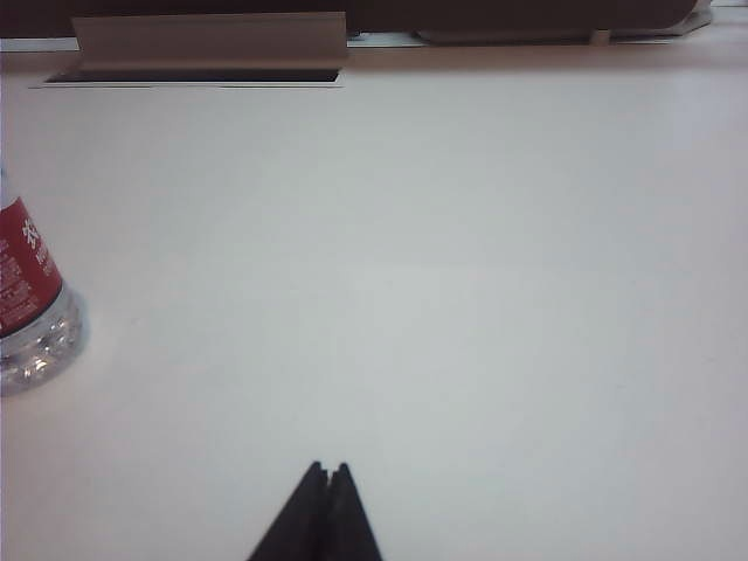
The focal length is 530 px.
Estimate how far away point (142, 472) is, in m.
0.228
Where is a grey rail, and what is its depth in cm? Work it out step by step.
Position in the image: (210, 42)
Opposite edges: (78, 48), (347, 47)
Apparent span = sqrt((347 - 78)^2 + (48 - 47)^2) = 269 px
Real span ≈ 36.6 cm
Distance = focal length * real span / apparent span = 530 * 36.6 / 269 = 72.1 cm
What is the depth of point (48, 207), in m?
0.416
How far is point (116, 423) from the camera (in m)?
0.249
